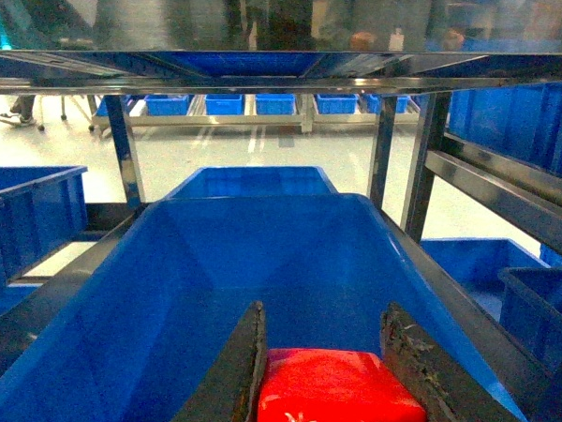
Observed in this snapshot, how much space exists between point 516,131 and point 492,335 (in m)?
0.439

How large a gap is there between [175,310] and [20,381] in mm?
329

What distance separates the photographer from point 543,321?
647 millimetres

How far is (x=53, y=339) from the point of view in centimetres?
28.5

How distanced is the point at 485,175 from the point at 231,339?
29.82 inches

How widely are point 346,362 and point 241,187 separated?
976 mm

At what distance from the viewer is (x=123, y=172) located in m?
1.000

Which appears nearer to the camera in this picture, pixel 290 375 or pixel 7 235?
pixel 290 375

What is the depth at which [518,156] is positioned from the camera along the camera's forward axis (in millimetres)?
707

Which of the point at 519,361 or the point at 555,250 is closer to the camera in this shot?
the point at 519,361

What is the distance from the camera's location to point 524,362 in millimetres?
415

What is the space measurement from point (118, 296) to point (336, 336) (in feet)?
0.962

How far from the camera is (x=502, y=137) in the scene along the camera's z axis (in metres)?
0.762

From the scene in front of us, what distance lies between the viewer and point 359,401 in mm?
70

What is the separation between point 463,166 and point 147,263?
2.139 feet

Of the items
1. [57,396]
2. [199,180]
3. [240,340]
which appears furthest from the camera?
[199,180]

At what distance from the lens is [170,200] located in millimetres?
586

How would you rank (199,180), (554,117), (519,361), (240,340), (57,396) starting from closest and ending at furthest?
(240,340)
(57,396)
(519,361)
(554,117)
(199,180)

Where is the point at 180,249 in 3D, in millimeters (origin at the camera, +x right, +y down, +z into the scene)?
(-160, 62, 598)

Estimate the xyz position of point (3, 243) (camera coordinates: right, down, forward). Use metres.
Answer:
(-0.519, 0.061, 0.706)

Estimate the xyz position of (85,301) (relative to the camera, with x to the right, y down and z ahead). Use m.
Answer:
(-0.173, 0.080, 0.333)

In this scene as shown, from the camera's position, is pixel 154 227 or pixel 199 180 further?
pixel 199 180

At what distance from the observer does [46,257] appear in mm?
874
